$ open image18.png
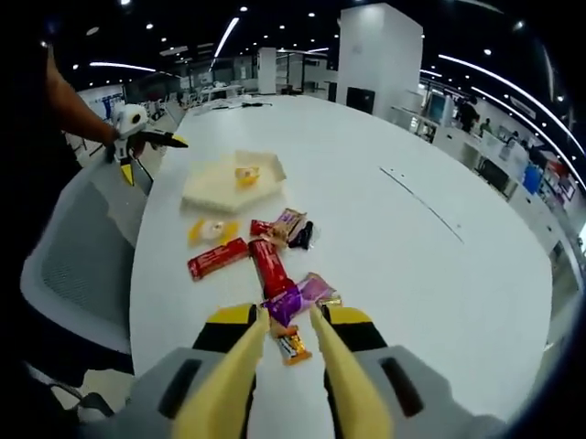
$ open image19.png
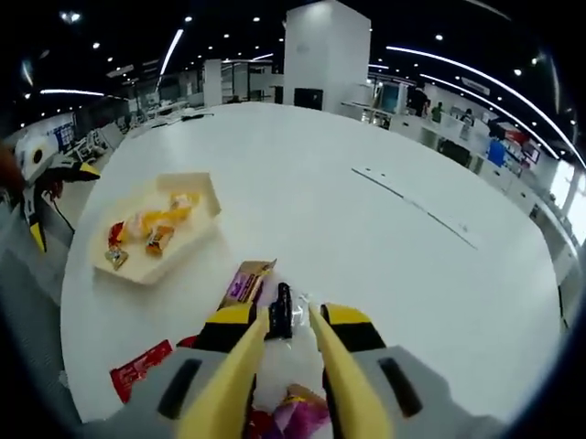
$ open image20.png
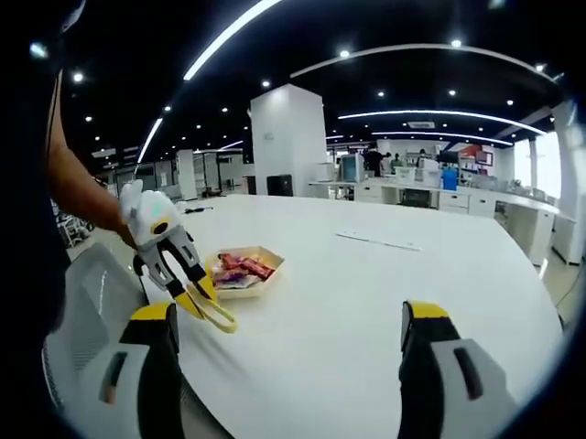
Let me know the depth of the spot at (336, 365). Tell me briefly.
Close to 7.4 in.

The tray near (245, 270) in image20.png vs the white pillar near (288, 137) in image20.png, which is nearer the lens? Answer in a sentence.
The tray is nearer.

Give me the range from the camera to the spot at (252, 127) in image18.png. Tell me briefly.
Around 27.9 in.

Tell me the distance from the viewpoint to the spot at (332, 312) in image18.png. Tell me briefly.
Somewhere near 3.6 in.

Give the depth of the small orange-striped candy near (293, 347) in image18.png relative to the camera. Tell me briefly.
Somewhere near 6.4 in.

